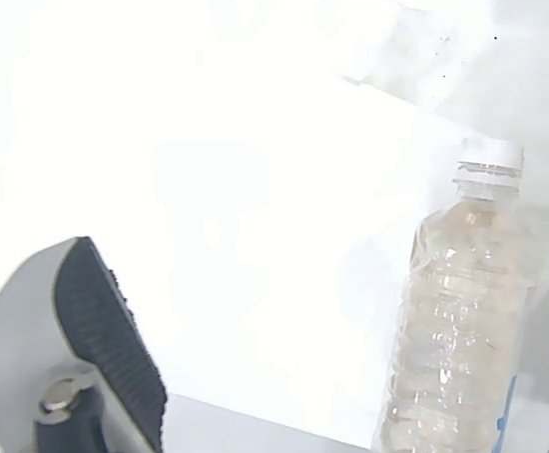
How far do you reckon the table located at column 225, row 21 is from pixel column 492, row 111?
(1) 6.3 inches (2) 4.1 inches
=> (1) 6.3 inches
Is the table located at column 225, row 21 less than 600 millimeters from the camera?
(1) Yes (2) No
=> (1) Yes
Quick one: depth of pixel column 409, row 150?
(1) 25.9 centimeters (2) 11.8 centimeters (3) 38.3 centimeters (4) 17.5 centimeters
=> (1) 25.9 centimeters
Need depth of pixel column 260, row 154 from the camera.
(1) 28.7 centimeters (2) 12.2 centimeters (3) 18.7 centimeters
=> (1) 28.7 centimeters
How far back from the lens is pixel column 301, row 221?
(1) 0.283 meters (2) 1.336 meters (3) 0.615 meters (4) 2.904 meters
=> (1) 0.283 meters
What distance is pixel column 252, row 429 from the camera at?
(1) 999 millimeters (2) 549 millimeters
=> (1) 999 millimeters
